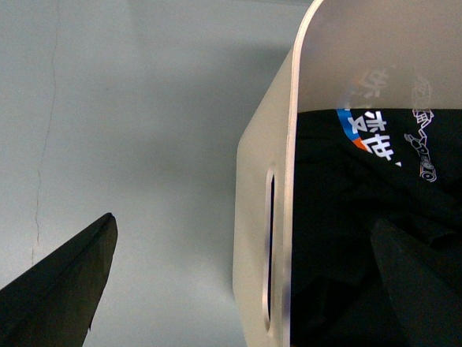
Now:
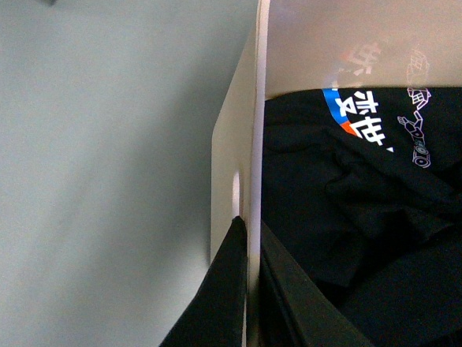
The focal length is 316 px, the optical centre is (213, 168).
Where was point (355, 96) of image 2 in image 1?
[365, 116]
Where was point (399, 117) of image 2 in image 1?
[405, 135]
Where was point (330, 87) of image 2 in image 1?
[343, 107]
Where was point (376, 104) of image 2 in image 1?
[384, 123]
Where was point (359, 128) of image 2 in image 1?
[369, 145]
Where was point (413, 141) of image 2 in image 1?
[419, 157]
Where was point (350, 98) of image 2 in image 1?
[361, 117]
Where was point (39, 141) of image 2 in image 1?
[49, 148]
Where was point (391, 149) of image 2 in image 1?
[399, 163]
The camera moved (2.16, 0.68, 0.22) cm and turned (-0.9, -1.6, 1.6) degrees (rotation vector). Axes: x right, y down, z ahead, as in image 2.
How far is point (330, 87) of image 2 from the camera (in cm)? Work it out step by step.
In image 1: (343, 107)
Lens distortion: small
With the camera's turn undone = (343, 107) rotated by (0.9, 1.6, -1.6) degrees = (352, 97)
Disparity in x = 352 - 330 = 22 px
Pixels from centre = 352 - 213 = 139 px
Depth = (focal length * move right - pixels from centre * move ahead) / disparity = (316 * 2.16 - 139 * 0.22) / 22 = (682.56 - 30.58) / 22 = 651.98 / 22 = 29.6 cm
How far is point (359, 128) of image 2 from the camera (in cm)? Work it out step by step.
In image 1: (369, 145)
Lens distortion: small
With the camera's turn undone = (369, 145) rotated by (0.9, 1.6, -1.6) degrees = (380, 135)
Disparity in x = 380 - 359 = 21 px
Pixels from centre = 380 - 213 = 167 px
Depth = (focal length * move right - pixels from centre * move ahead) / disparity = (316 * 2.16 - 167 * 0.22) / 21 = (682.56 - 36.74) / 21 = 645.82 / 21 = 30.8 cm
